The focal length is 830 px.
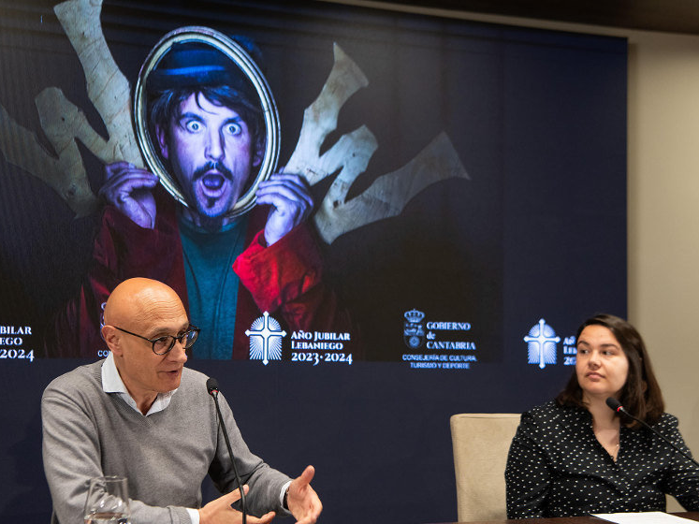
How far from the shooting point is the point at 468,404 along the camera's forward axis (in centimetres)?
393

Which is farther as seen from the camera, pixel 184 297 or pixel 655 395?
pixel 184 297

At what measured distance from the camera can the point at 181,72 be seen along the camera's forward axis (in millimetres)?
3586

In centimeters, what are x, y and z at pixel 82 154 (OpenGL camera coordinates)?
(-111, 44, -343)

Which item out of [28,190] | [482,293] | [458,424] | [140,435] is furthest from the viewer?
[482,293]

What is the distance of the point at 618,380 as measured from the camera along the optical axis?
2.63m

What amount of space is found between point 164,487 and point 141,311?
47 cm

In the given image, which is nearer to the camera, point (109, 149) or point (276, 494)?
point (276, 494)

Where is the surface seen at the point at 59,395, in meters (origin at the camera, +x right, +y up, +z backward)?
(-0.74, -0.34, -2.11)

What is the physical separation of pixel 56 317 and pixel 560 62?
8.81ft

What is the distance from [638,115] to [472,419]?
2385mm

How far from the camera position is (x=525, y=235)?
4055 millimetres

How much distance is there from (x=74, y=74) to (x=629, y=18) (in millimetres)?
2728

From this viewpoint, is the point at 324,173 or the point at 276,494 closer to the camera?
the point at 276,494

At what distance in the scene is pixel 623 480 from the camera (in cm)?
248

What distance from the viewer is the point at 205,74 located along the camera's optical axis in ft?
11.9

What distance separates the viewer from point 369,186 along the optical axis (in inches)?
151

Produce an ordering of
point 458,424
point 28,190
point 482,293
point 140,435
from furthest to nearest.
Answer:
point 482,293 > point 28,190 > point 458,424 > point 140,435

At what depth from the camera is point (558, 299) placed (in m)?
4.09

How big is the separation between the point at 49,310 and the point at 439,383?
5.79ft

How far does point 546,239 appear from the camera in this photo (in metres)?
4.09

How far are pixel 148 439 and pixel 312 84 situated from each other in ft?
6.78

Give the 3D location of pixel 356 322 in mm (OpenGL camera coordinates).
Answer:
(30, -274, -3774)
